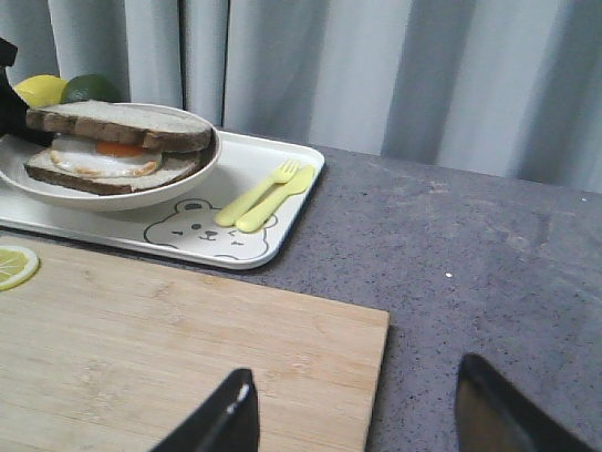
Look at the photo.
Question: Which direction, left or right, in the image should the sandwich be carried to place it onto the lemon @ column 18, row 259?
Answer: Left

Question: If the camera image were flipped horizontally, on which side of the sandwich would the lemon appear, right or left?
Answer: Right

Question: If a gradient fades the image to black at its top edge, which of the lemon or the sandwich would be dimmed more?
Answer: The sandwich

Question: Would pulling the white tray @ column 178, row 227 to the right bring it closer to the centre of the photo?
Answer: Yes

